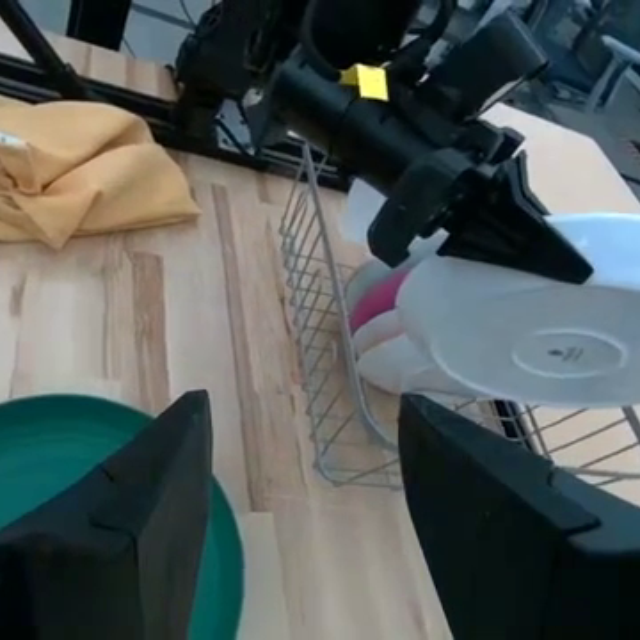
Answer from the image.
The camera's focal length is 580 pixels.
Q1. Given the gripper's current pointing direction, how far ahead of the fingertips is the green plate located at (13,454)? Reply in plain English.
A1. Measured along the approach axis, the fingertips are short of the green plate by 27.2 centimeters.

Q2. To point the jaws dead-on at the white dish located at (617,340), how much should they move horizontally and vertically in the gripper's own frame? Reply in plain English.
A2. To center the white dish located at (617,340) on the tool axis, the gripper moves 20.9 centimeters right and 8.0 centimeters down.

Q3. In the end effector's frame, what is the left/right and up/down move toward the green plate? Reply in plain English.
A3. Along its own axes, the gripper should go toward the green plate by 19.7 centimeters left and 18.9 centimeters down.

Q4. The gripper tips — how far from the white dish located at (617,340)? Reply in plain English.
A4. Right now, the white dish located at (617,340) is 32.3 centimeters from the gripper tips.

